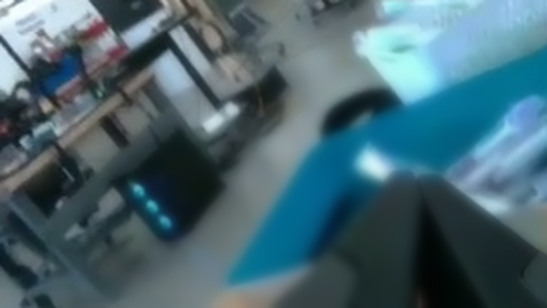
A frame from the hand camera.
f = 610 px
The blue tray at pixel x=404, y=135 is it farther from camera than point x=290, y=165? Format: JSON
{"answer": false}
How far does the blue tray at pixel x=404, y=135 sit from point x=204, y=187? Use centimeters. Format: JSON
{"answer_cm": 349}
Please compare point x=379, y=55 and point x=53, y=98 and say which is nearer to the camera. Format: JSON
{"answer": "point x=379, y=55"}
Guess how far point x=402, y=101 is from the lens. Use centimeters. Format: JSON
{"answer_cm": 68}
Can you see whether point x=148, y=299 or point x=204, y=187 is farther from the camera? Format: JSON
{"answer": "point x=204, y=187"}
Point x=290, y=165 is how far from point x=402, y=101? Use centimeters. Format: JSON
{"answer_cm": 297}
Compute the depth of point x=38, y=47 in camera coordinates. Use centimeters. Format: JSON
{"answer_cm": 477}
